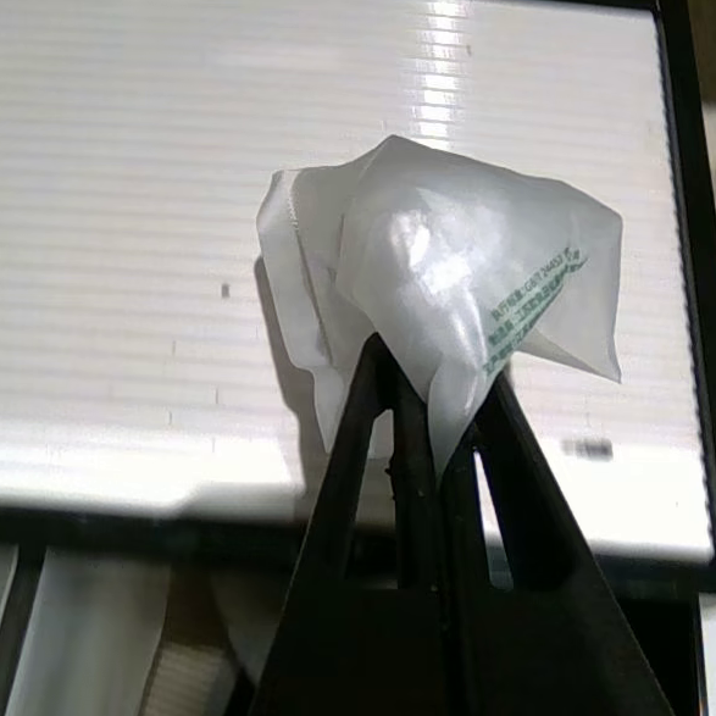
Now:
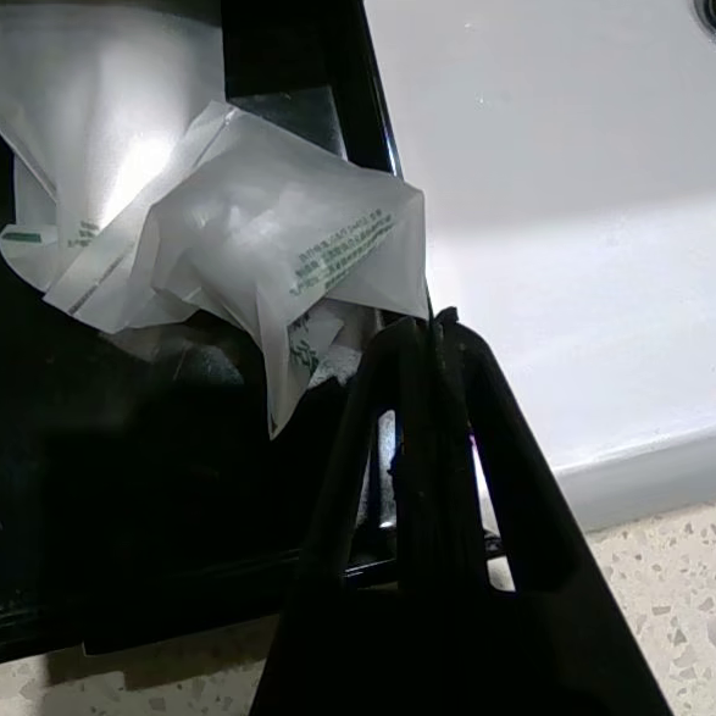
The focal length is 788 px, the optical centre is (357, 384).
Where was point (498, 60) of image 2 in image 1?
out of view
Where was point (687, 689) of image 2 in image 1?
out of view
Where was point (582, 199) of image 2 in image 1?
out of view
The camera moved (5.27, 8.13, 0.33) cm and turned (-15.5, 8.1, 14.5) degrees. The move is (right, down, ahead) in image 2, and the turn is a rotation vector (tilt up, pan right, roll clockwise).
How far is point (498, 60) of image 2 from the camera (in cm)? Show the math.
In image 1: out of view, so can't triangulate
Estimated depth ≈ 39.1 cm
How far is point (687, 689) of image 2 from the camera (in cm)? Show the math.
In image 1: out of view, so can't triangulate
Estimated depth ≈ 20.4 cm
